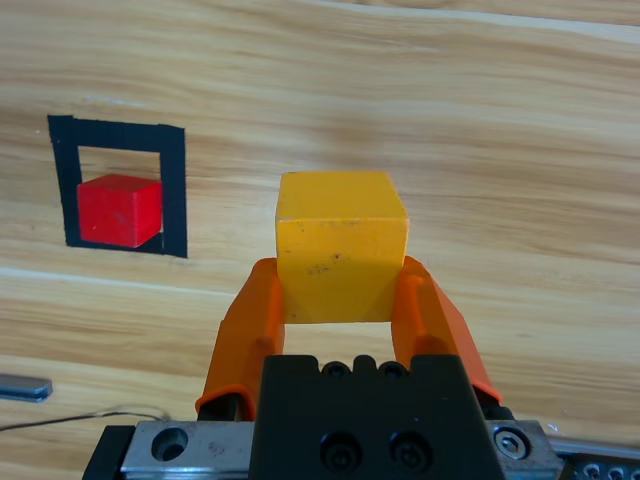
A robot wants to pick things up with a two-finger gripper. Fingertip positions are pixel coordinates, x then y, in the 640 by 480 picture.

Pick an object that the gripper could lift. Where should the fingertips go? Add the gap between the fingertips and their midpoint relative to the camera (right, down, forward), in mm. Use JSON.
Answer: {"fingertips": [[126, 152], [127, 253]], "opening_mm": 79, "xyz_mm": [-144, -32, 292]}

